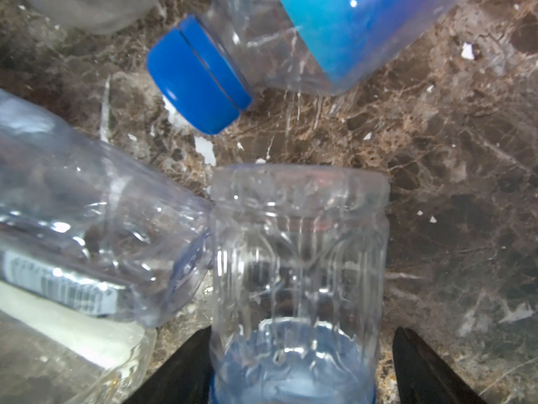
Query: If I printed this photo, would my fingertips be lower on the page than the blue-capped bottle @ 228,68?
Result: yes
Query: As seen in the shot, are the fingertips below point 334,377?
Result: no
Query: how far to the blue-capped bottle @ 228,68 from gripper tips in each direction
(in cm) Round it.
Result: left 2, up 9, forward 2
